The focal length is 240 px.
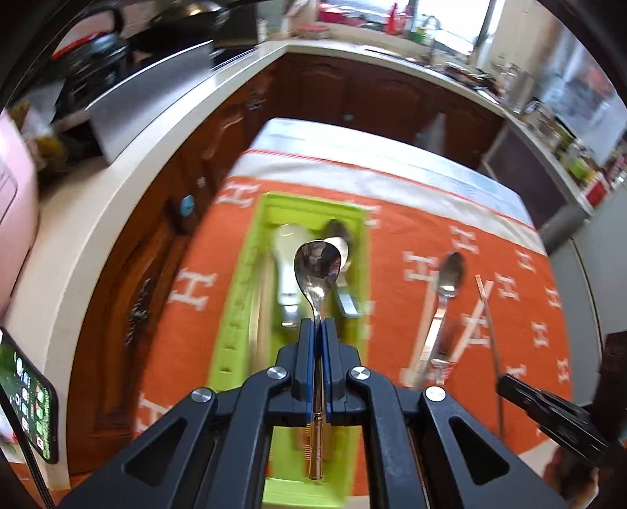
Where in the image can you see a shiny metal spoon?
[316,270]

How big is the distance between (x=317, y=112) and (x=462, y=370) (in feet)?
3.676

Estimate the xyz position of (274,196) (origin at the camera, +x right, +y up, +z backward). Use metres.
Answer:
(-0.042, 0.079, -0.263)

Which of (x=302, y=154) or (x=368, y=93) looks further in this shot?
(x=368, y=93)

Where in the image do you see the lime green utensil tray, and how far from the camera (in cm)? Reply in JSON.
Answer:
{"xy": [235, 309], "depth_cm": 20.3}

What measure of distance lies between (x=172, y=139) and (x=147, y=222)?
11.9cm

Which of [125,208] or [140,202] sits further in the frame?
[140,202]

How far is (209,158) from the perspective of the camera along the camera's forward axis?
43.5 cm

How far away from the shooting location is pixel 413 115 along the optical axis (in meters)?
0.893

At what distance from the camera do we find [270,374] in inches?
3.08

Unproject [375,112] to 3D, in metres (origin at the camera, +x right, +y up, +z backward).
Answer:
(0.292, 0.704, -0.918)

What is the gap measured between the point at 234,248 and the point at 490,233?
42.4cm

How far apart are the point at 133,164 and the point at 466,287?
44.9cm

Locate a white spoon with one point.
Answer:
(288,255)

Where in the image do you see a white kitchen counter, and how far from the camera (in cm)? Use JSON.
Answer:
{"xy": [129, 187], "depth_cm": 19.9}

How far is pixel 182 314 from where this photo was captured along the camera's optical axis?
0.736 feet

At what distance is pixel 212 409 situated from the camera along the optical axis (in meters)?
0.060

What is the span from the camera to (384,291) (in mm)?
266

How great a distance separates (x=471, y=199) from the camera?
0.386 metres

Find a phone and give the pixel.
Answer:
[27, 395]

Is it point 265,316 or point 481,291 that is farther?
point 481,291

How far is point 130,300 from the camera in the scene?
0.256 m
